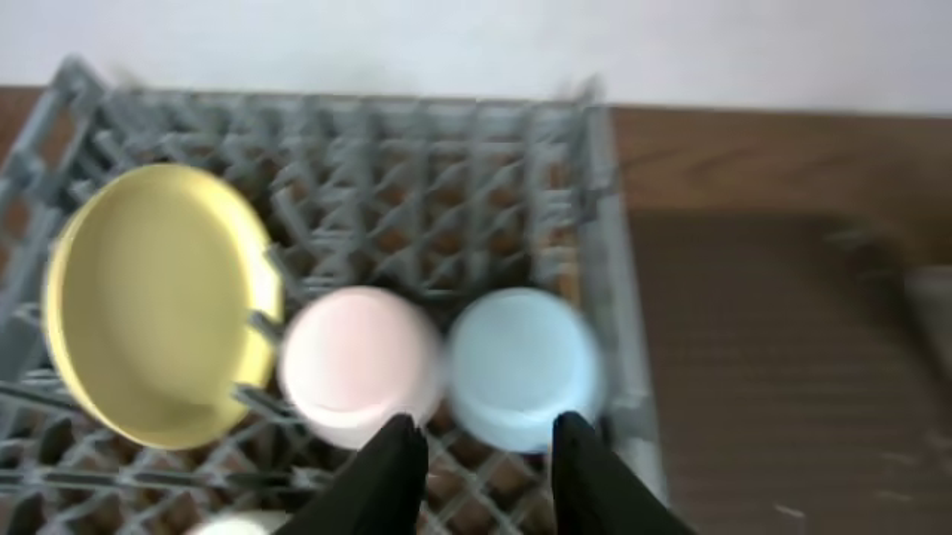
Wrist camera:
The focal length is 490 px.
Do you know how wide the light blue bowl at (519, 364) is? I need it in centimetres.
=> 10.5 centimetres
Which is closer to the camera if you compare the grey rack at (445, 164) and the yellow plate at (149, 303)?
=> the yellow plate
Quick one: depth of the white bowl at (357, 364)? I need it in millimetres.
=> 322 millimetres
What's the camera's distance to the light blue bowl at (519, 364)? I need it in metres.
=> 0.323 metres
